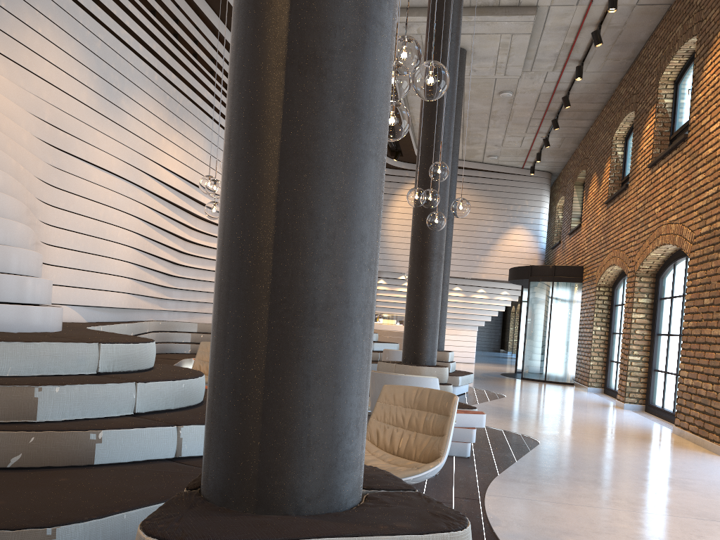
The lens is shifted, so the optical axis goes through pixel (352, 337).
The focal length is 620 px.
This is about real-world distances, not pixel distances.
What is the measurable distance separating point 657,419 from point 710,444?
2.58 m

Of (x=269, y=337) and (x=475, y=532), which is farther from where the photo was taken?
(x=475, y=532)

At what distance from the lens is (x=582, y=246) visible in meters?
14.7

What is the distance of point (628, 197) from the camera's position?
1089cm

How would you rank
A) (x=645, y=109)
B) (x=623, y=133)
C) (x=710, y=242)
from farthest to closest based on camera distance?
(x=623, y=133) → (x=645, y=109) → (x=710, y=242)

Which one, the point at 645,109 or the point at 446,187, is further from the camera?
the point at 645,109

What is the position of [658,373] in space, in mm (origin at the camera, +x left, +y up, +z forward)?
(-4793, -563, 9720)

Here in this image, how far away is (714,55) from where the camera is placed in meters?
7.46

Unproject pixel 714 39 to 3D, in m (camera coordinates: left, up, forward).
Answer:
(-4.34, 3.57, 7.44)

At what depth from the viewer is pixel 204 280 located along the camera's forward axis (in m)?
10.6

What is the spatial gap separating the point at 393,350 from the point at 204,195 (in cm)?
360

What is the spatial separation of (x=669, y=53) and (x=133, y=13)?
751 centimetres

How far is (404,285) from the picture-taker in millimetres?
19584

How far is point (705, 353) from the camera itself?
276 inches

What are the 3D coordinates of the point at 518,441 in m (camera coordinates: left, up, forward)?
(-1.72, -1.09, 6.43)

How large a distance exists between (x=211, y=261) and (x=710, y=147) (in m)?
7.31

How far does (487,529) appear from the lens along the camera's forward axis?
3.51m

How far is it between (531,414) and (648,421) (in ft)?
5.64

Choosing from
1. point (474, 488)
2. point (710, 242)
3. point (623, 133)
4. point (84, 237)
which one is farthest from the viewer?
point (623, 133)

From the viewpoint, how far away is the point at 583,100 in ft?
43.2

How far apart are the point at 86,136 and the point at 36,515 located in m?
5.03

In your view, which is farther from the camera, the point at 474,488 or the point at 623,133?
the point at 623,133

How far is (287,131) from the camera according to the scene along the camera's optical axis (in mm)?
1260
